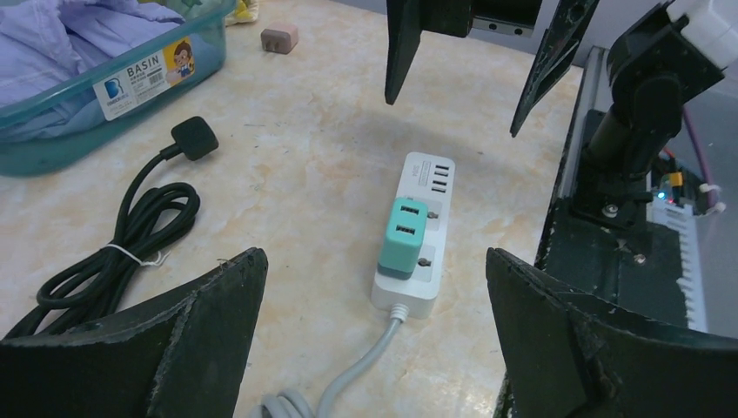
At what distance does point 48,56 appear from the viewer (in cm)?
36.5

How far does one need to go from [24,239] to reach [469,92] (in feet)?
1.646

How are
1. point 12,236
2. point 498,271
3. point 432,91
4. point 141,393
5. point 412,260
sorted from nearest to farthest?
point 141,393
point 498,271
point 412,260
point 12,236
point 432,91

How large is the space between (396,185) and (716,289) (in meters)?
0.295

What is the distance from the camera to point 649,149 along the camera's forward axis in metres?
0.357

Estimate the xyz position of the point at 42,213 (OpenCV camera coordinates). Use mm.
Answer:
(-299, 4, 333)

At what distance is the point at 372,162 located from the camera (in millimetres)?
406

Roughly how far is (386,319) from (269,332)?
8.8cm

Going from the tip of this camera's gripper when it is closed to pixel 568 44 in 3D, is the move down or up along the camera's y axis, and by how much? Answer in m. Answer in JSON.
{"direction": "up", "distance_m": 0.131}

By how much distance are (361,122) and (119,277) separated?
290 mm

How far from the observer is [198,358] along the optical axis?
3.60 inches

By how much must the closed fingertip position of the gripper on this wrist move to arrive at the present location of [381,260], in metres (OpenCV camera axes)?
(0.004, 0.017, 0.114)

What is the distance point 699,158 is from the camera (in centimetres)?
41.3

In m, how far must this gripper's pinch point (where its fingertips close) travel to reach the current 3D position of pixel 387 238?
0.097

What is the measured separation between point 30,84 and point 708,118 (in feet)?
2.615

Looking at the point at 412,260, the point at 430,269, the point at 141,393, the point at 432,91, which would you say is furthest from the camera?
the point at 432,91

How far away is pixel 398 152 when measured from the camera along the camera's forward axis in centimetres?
41.9

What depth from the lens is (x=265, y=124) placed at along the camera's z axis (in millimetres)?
437

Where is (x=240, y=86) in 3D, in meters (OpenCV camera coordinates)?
(-0.175, -0.158, 0.486)

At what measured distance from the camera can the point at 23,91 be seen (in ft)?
1.186

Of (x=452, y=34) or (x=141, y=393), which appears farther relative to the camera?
(x=452, y=34)

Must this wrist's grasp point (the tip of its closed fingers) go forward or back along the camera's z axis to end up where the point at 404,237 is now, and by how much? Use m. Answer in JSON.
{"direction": "forward", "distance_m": 0.097}

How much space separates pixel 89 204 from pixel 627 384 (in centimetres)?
41.7

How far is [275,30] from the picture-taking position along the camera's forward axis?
1.757 ft

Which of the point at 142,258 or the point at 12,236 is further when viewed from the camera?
the point at 12,236

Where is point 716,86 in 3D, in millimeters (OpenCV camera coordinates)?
(504, -180, 549)
